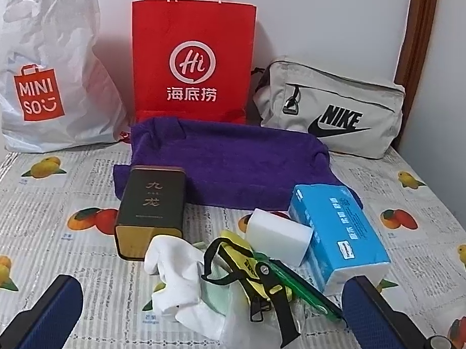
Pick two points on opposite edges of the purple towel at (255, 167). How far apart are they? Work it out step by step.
Physical size ~ 34.8 cm
Edge pixels: (132, 155), (335, 176)
Apparent size = sqrt((335 - 132)**2 + (176 - 155)**2) = 204 px
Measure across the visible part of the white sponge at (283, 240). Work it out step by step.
Physical size ~ 8.0 cm
Edge pixels: (247, 226), (306, 249)
Apparent size = sqrt((306 - 247)**2 + (249 - 226)**2) = 63 px
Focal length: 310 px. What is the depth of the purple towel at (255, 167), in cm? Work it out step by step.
Distance = focal length * physical size / apparent size = 310 * 34.8 / 204 = 52.9 cm
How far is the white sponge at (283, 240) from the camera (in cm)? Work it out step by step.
Distance = focal length * physical size / apparent size = 310 * 8.0 / 63 = 39.4 cm
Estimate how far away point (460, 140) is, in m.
0.590
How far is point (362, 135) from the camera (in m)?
0.615
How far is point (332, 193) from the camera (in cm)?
41.9
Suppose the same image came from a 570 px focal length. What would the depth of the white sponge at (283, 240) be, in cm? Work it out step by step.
Distance = focal length * physical size / apparent size = 570 * 8.0 / 63 = 72.4 cm
